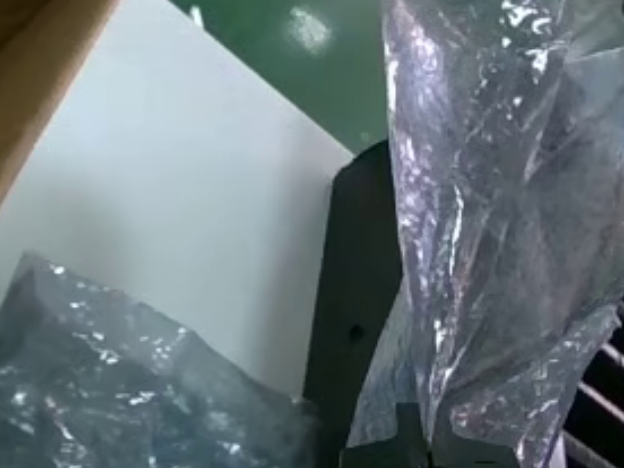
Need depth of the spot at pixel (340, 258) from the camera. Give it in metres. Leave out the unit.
0.538

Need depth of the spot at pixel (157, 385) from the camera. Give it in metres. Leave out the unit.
0.382

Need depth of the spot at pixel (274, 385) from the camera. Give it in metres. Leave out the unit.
0.479

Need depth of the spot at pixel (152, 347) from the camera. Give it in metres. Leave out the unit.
0.387

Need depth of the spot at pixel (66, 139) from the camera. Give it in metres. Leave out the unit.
0.447

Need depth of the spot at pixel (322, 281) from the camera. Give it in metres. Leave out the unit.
0.539

